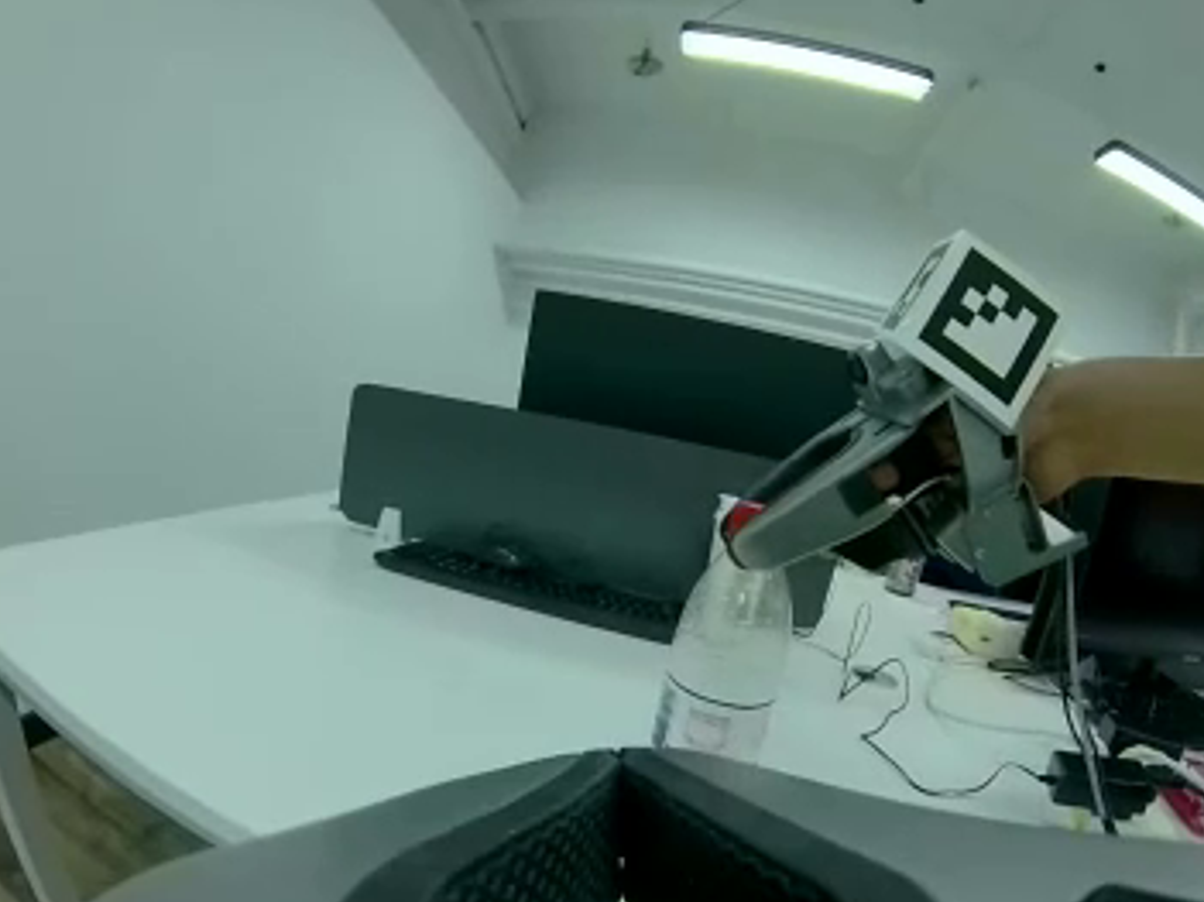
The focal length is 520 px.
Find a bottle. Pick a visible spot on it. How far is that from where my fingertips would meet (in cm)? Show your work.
Where the fingertips would meet: pixel (638, 747), depth ≈ 11.0 cm
Bottle: pixel (722, 660), depth ≈ 26.7 cm
Forward = object depth - fingertip depth = 26.7 - 11.0 = 15.7 cm
Right of the fingertips ≈ 5.6 cm
Down from the fingertips ≈ 2.7 cm
Distance = sqrt(forward^2 + right^2 + down^2) = sqrt(15.7^2 + 5.6^2 + 2.7^2) = 16.9 cm
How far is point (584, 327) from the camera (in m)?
0.862
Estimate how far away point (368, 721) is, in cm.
37.6
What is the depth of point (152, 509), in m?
1.182
